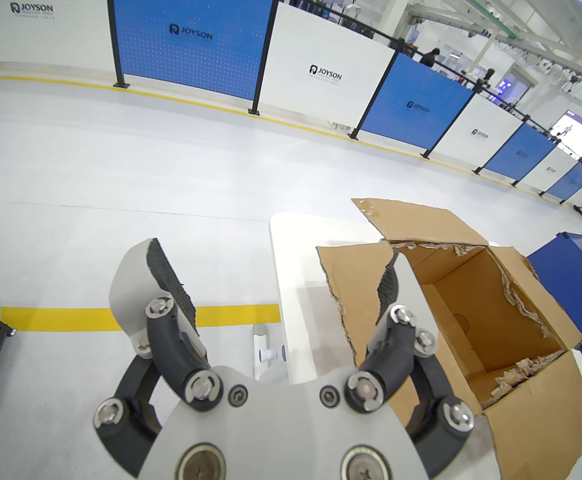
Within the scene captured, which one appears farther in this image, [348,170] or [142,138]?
[348,170]

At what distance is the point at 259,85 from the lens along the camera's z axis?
7.896 ft

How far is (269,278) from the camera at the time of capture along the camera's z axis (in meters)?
1.23

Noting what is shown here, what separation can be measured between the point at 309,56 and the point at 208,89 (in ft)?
3.79

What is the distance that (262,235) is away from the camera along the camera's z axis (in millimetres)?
1419

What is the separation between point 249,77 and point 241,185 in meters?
1.53

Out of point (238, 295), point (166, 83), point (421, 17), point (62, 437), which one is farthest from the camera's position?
point (421, 17)

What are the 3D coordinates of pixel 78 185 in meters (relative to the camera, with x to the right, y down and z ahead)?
(-1.223, -0.362, 1.239)

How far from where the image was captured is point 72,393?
27.29 inches

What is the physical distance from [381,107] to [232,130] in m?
1.92

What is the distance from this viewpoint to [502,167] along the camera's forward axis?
3.55 meters

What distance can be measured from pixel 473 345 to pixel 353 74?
2.97m

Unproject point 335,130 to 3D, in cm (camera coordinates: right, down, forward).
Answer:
(73.5, -161.7, 301.8)

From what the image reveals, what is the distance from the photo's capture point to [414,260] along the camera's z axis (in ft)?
1.40

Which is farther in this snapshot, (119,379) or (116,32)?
(116,32)

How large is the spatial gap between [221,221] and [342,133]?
2476 millimetres

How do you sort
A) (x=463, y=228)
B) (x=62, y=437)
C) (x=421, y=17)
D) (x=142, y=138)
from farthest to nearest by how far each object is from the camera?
(x=421, y=17) → (x=142, y=138) → (x=62, y=437) → (x=463, y=228)

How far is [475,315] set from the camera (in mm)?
466

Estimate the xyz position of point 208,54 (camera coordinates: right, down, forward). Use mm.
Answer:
(-756, -1948, 2121)

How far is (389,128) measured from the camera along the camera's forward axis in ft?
9.48

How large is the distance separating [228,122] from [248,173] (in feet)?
3.03

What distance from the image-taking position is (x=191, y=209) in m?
1.38

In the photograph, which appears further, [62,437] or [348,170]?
[348,170]
